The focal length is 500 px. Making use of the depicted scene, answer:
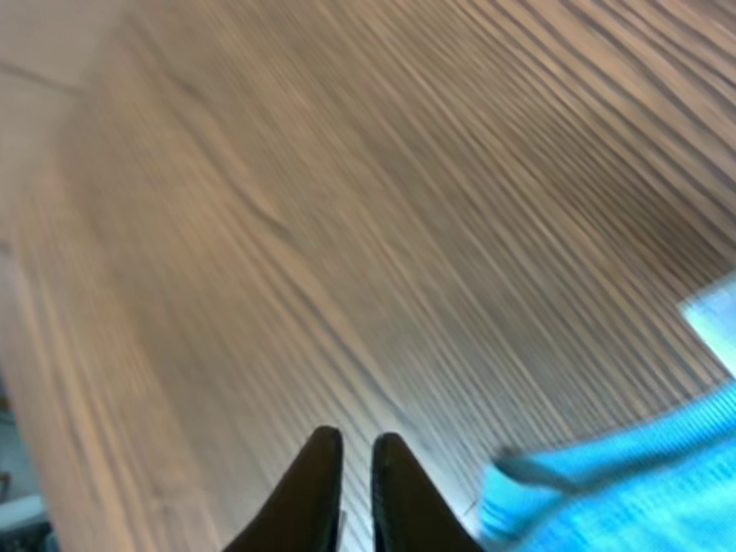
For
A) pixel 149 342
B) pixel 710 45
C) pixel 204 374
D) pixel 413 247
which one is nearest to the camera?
pixel 710 45

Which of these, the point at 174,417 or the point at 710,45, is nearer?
the point at 710,45

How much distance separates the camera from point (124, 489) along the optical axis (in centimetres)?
28.3

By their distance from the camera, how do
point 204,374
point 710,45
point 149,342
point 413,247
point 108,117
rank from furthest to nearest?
point 108,117 → point 149,342 → point 204,374 → point 413,247 → point 710,45

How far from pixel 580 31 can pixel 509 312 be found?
10.2cm

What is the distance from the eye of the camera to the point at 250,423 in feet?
0.785

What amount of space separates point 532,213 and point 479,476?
99 mm

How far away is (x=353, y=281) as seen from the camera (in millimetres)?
215

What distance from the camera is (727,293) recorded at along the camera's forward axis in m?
0.151

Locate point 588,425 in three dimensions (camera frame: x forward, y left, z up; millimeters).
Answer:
(168, -74, -50)

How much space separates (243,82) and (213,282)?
0.103m

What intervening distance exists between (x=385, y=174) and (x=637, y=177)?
9.4cm

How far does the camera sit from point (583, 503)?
167 millimetres

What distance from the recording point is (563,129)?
17.6cm

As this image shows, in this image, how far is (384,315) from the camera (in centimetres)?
20.7

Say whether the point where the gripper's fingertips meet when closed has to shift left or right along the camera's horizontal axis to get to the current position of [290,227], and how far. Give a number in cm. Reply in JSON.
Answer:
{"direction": "left", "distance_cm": 3.4}

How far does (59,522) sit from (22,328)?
133 millimetres

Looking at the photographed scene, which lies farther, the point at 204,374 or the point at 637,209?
the point at 204,374

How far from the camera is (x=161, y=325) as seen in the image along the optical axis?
0.899 feet

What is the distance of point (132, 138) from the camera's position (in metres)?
0.293

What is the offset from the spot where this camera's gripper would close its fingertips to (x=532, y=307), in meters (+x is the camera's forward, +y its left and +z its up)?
(0.084, -0.061, 0.023)

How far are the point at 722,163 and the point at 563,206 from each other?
0.155ft

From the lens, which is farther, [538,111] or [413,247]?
[413,247]

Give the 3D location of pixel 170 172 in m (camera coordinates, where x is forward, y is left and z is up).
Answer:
(0.276, 0.110, 0.058)

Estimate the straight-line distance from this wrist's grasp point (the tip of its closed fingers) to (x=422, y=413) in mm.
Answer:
107

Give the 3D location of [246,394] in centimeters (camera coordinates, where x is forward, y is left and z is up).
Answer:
(24.2, 5.9, -5.8)

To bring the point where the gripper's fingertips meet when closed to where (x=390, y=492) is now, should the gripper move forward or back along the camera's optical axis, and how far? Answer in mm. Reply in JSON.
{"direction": "back", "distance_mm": 27}
